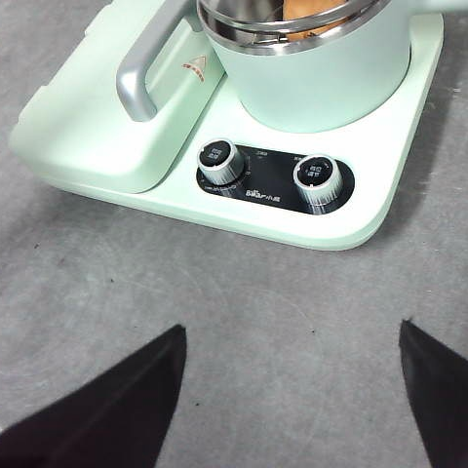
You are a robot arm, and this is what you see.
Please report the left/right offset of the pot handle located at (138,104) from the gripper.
left by 12.2 centimeters
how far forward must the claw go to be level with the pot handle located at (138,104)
26.4 centimeters
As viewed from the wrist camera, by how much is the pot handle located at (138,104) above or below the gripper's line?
up by 4.0 centimeters
